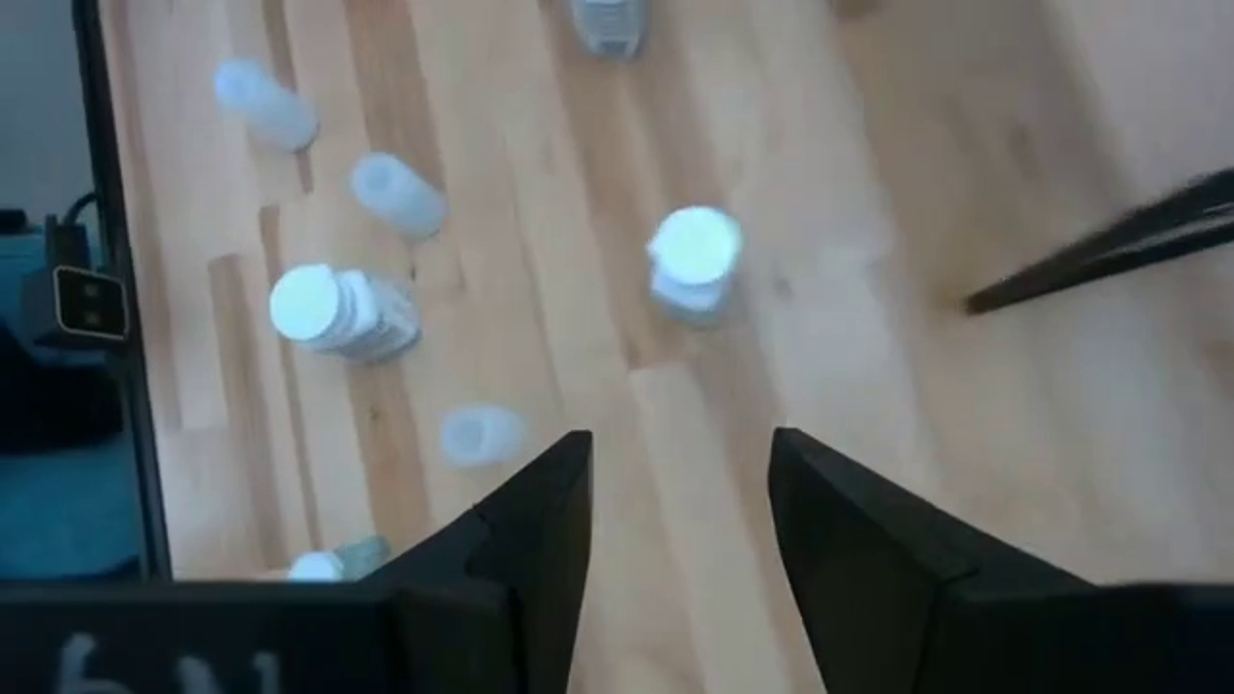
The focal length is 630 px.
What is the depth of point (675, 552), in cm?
36.5
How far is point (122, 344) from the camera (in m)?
0.413
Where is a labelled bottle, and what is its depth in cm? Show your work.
Pixel: (610, 39)
Edges: (577, 29), (644, 29)
Size in the image = 644 - 577 = 67 px
Actual size ≈ 4.1 cm
Depth = focal length × actual size / size in the image = 630 × 4.1 / 67 = 38.6 cm
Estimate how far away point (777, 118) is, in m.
0.391
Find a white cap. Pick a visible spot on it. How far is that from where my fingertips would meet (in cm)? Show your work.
Where the fingertips would meet: pixel (685, 459), depth ≈ 10.9 cm
White cap: pixel (697, 243), depth ≈ 30.1 cm
Ahead = object depth - fingertip depth = 30.1 - 10.9 = 19.2 cm
Right of the fingertips ≈ 2.4 cm
Down from the fingertips ≈ -7.0 cm
Total distance = √(ahead² + right² + down²) = √(19.2² + 2.4² + (-7.0)²) = 20.6 cm
